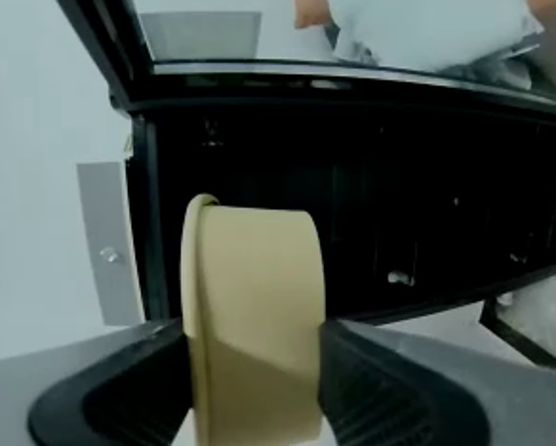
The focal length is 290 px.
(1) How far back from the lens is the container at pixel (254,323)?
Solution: 0.091 m
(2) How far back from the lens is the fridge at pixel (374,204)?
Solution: 0.667 m
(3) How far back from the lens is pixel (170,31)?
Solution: 0.212 m
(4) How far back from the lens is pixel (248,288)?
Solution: 0.092 m
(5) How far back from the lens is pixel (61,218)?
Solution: 0.628 m
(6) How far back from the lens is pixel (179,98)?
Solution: 0.279 m
